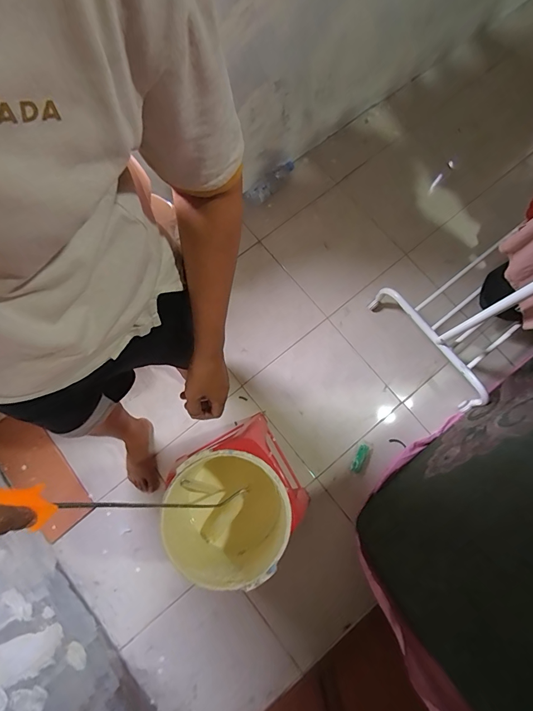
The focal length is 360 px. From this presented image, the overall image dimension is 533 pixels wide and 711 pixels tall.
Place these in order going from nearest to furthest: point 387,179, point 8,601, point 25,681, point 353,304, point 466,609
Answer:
point 466,609 → point 25,681 → point 8,601 → point 353,304 → point 387,179

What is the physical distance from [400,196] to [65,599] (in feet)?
6.035

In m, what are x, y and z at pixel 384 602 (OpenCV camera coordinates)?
(0.276, 0.574, 0.844)

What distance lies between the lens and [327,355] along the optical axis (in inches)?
51.79

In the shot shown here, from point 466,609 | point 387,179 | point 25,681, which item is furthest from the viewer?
point 387,179

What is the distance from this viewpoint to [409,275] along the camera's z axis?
136.3 centimetres

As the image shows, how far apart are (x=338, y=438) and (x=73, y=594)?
3.113 ft

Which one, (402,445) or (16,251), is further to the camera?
(402,445)

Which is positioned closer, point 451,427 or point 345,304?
point 451,427

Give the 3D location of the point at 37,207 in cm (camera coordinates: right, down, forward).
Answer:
(-13.1, -8.5, 20.8)

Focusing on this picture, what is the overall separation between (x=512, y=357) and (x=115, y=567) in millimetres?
1564

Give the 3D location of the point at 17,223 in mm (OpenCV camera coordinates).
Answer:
(-142, -75, 207)

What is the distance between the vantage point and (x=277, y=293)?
4.455 feet

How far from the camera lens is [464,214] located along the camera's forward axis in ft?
4.856

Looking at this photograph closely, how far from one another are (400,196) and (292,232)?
1.615 ft

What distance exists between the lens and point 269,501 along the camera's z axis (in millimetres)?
762

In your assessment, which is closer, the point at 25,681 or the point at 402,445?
the point at 25,681

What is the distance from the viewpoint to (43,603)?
988 mm

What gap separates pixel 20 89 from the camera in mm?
173

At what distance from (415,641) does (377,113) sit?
177.2 cm

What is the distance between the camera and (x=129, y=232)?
1.149ft

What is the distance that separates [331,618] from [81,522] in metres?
0.838

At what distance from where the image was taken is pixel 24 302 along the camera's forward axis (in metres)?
0.296
